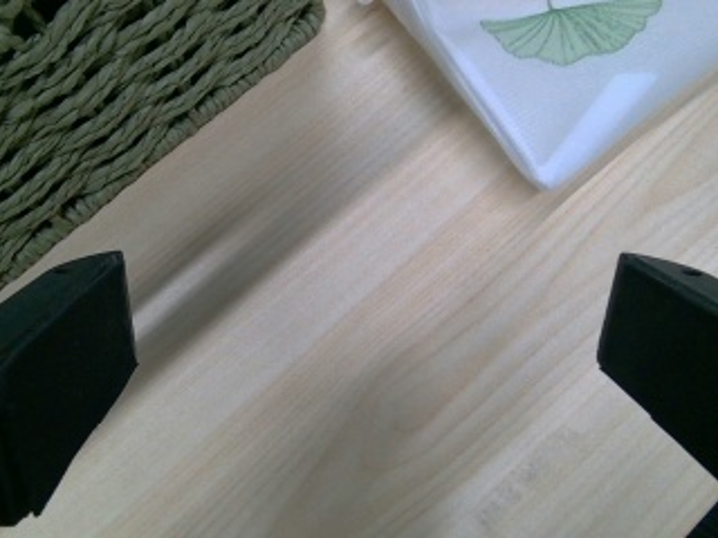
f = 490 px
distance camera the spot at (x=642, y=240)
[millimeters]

163 mm

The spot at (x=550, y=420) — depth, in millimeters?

148 mm

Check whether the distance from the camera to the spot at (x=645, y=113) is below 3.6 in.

no

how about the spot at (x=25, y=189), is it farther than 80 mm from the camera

yes

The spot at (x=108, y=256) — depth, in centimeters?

8.6 cm

